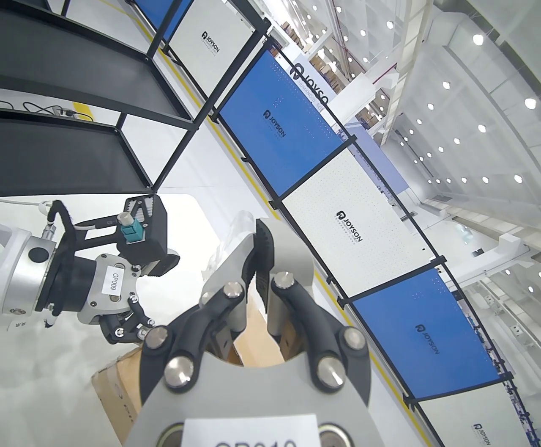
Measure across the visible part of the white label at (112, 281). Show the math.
True size ≈ 3.1 cm
Endpoints: (110, 294), (116, 267)
Size in pixels = √((116 - 110)² + (294 - 267)²) = 28 px
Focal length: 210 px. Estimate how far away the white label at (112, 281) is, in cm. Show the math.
Depth = focal length × true size / size in pixels = 210 × 3.1 / 28 = 23.2 cm
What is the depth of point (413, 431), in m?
2.05
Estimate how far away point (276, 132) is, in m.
2.42
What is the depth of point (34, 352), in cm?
27.9
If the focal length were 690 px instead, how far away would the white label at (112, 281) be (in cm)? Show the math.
Depth = focal length × true size / size in pixels = 690 × 3.1 / 28 = 76.4 cm
